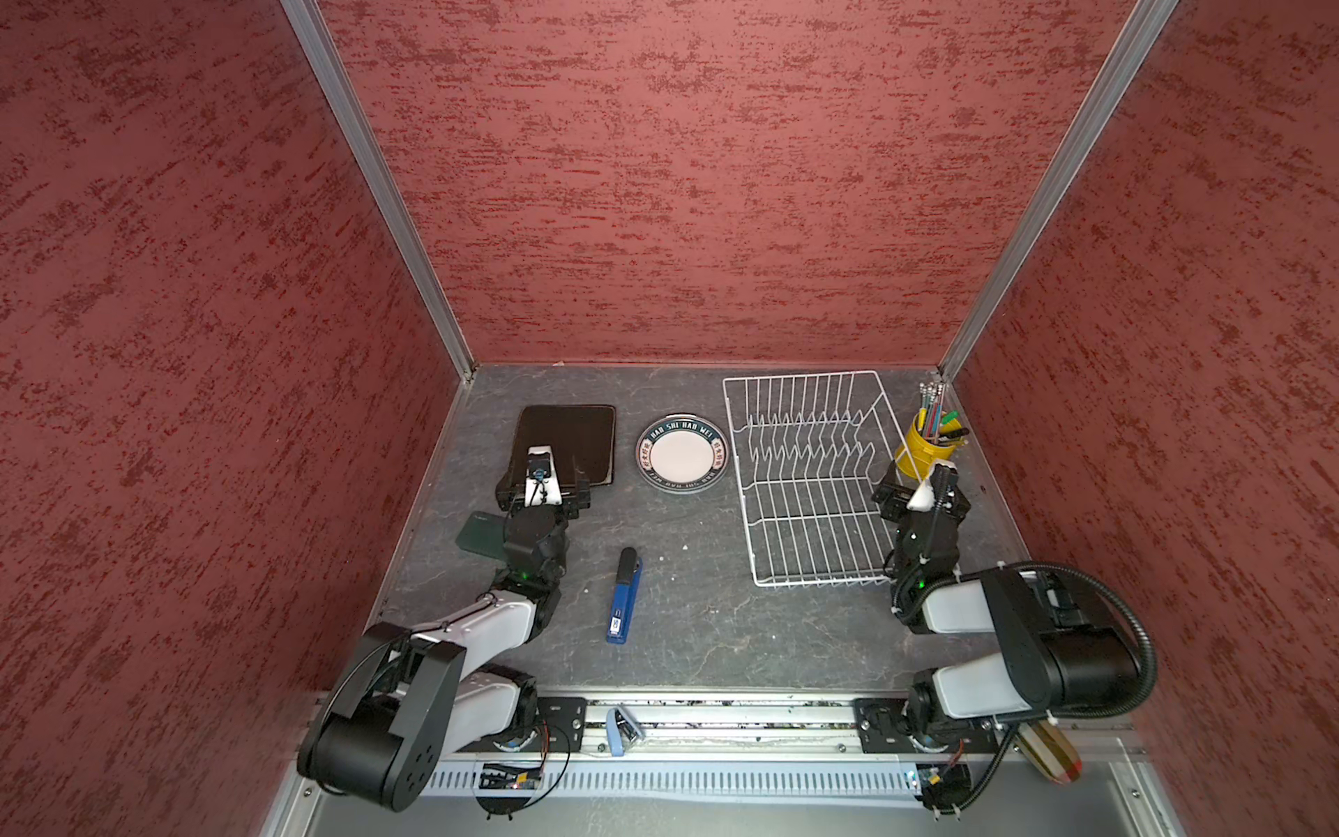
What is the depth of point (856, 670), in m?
0.813
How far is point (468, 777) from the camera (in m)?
0.711
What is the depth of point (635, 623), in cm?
85.3
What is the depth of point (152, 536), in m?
0.529
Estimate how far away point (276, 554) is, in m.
0.690
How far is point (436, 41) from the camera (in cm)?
76.0
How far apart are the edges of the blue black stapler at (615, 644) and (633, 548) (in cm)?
15.4
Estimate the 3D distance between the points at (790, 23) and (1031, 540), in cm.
101.2
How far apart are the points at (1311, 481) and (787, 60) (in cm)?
83.9
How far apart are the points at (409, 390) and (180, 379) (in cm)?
47.0
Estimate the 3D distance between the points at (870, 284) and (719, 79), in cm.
52.4
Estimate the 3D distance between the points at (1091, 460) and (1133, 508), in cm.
10.9
